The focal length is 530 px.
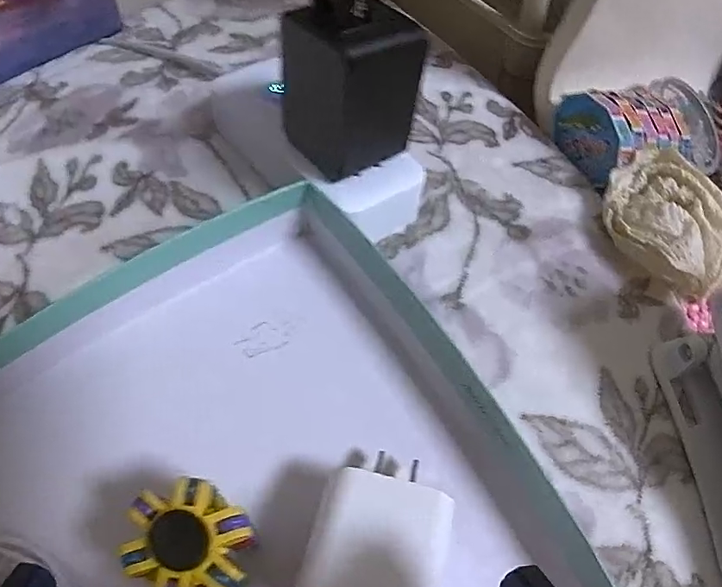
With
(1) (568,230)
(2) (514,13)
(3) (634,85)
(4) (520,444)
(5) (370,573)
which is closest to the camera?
(5) (370,573)

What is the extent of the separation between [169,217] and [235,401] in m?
0.10

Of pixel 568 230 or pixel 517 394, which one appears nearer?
pixel 517 394

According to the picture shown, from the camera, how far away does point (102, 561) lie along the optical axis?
15.3cm

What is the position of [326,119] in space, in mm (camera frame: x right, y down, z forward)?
(-11, -67, 194)

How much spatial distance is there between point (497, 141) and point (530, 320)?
11.8 centimetres

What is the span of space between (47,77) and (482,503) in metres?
0.38

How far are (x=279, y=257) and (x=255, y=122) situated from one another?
0.07 m

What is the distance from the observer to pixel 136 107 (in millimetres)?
284

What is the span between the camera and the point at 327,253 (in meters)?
0.23

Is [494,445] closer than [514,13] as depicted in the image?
Yes

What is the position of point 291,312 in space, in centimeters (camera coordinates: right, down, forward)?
(-2.8, 0.7, 21.4)

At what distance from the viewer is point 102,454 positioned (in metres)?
0.17

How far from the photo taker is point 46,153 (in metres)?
0.25

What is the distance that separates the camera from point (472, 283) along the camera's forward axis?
0.23 m

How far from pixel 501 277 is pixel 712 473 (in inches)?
5.25

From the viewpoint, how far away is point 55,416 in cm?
18.0

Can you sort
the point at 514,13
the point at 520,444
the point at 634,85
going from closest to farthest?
1. the point at 520,444
2. the point at 634,85
3. the point at 514,13

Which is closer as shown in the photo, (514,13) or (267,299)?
(267,299)

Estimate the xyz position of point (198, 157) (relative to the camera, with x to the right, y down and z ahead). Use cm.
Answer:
(-8.1, -7.3, 26.1)

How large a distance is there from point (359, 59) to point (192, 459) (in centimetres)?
15.2

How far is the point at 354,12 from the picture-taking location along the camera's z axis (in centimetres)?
16.4

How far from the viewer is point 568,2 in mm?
320
